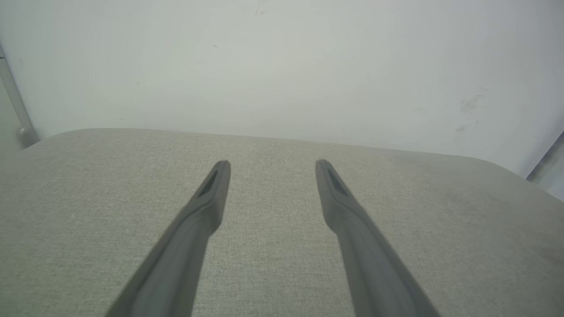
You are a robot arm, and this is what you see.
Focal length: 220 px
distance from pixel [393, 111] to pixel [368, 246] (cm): 73
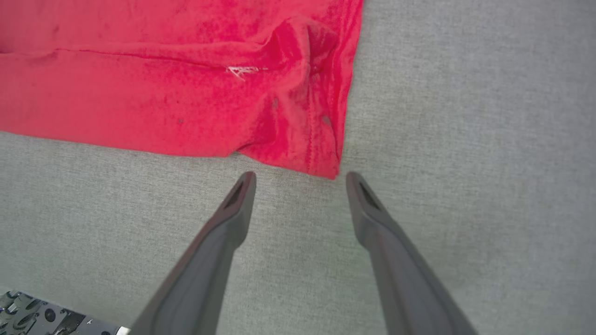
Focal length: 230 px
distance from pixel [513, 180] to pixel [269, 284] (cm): 18
